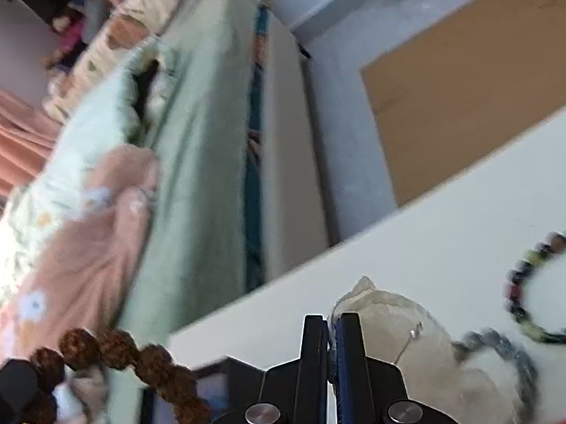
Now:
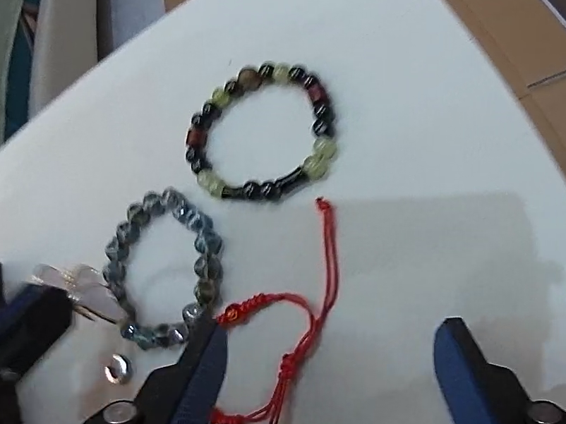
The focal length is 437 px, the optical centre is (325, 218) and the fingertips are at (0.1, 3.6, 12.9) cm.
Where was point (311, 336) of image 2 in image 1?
out of view
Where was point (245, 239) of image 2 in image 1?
[557, 372]
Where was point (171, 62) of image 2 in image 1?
[475, 222]
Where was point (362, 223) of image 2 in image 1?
out of view
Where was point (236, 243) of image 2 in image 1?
[550, 375]
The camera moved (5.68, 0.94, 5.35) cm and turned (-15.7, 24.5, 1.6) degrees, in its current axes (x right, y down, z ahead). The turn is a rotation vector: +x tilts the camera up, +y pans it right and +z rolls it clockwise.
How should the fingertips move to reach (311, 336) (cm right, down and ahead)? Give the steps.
In image 1: out of view, so can't triangulate
Estimated depth ≈ 14.4 cm
Right of the camera = (x − centre x) × depth ÷ focal length = (311 − 325) × 14.4 ÷ 437 = -0.5 cm
Down from the camera = (y − centre y) × depth ÷ focal length = (336 − 218) × 14.4 ÷ 437 = 3.9 cm
From the fingertips = (right, down, depth) − fingertips = (-0.5, 3.9, 14.4) − (0.1, 3.6, 12.9) = (-0.6, 0.3, 1.5) cm
Between the fingers? maybe
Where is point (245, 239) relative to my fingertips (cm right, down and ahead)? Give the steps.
In image 1: (557, 372)
Lens distortion: too large to triangulate
Estimated depth ≈ 16.4 cm
Right of the camera = (x − centre x) × depth ÷ focal length = (245 − 325) × 16.4 ÷ 437 = -3.0 cm
Down from the camera = (y − centre y) × depth ÷ focal length = (239 − 218) × 16.4 ÷ 437 = 0.8 cm
From the fingertips = (right, down, depth) − fingertips = (-3.0, 0.8, 16.4) − (0.1, 3.6, 12.9) = (-3.1, -2.8, 3.5) cm
Between the fingers? no
